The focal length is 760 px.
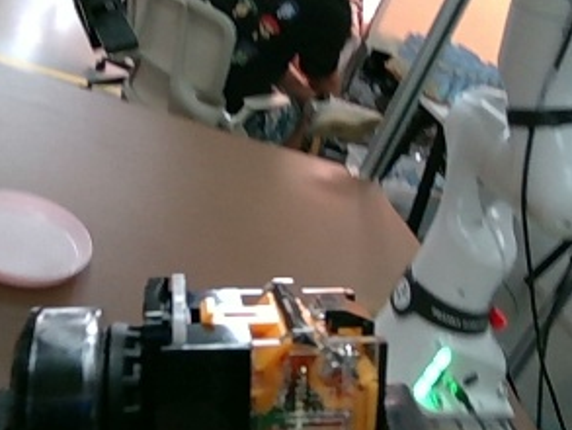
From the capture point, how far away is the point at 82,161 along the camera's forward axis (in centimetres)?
122.2

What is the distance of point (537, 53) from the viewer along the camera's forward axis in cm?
78.1

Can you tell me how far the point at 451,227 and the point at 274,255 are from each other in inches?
13.25

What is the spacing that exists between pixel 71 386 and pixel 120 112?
4.491 feet

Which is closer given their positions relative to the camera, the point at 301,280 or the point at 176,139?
the point at 301,280

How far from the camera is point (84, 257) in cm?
95.9

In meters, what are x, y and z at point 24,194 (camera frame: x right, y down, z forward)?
(-0.356, -0.028, 1.018)

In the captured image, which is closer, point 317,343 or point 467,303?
point 317,343

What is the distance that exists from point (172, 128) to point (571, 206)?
2.847 ft

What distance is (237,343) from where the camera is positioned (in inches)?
5.46

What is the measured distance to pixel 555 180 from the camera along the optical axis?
2.720 feet

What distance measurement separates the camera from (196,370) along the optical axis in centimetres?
13.7

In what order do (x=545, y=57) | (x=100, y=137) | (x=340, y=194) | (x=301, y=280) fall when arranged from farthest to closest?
(x=340, y=194)
(x=100, y=137)
(x=301, y=280)
(x=545, y=57)

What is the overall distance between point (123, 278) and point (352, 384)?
880 millimetres

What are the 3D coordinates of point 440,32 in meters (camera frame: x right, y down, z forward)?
(0.317, -0.376, 1.542)

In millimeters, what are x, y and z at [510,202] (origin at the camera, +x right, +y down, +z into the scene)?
(262, -16, 900)

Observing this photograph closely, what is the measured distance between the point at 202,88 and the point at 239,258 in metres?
1.088

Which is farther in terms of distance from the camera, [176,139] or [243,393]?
[176,139]

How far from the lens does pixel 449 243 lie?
38.40 inches

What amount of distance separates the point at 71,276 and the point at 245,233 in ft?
1.238

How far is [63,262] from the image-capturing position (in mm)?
936

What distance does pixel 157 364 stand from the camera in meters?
0.136

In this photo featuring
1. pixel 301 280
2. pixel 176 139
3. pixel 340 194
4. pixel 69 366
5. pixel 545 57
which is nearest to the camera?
pixel 69 366
